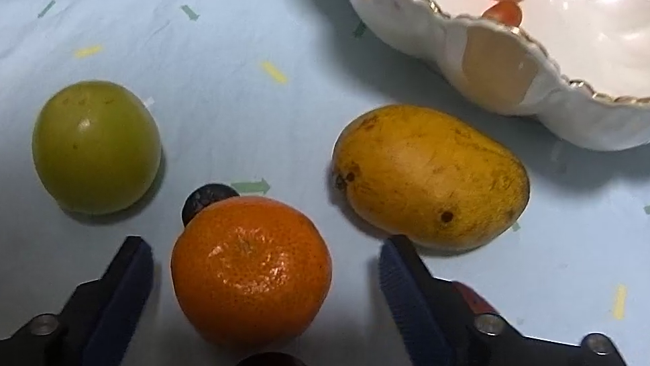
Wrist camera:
The estimated distance from the mango at pixel (430, 177) to the large mandarin at pixel (251, 269) is 61 mm.
The large mandarin measures 44 mm across.
The camera's distance to the large mandarin comes out to 101 mm.
